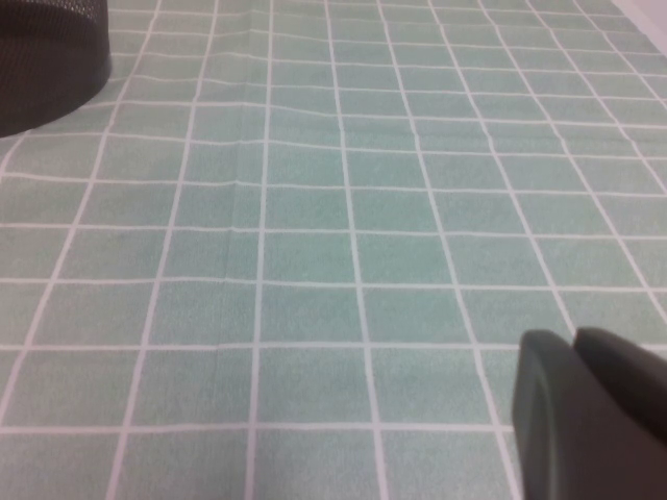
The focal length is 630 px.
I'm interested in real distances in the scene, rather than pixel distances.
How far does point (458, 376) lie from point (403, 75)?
357 mm

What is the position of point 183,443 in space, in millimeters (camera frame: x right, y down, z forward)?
(-62, 76, 270)

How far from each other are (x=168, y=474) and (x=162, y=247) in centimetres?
15.2

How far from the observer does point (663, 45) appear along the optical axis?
2.298ft

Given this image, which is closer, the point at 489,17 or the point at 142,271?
the point at 142,271

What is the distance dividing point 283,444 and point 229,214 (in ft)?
0.577

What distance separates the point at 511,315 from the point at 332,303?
99 mm

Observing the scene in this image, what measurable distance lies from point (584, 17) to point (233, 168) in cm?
52.6

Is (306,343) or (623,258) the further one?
(623,258)

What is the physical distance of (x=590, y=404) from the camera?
0.267ft

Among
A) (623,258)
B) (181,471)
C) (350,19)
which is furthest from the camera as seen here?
(350,19)

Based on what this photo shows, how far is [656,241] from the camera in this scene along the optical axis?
420 millimetres

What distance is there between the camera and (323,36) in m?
0.638

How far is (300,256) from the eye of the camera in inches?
14.81

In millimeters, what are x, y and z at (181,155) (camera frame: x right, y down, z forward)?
(-107, -78, 453)

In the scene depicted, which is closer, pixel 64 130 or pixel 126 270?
pixel 126 270

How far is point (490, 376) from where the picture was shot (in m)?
0.316

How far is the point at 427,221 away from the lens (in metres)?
0.415

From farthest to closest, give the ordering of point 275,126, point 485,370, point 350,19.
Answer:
point 350,19
point 275,126
point 485,370

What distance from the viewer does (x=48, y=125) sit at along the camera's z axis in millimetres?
466

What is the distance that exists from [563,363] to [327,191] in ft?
1.128

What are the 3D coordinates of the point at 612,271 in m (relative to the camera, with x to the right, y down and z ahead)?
(0.172, 0.005, 0.391)

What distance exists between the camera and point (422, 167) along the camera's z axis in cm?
46.6
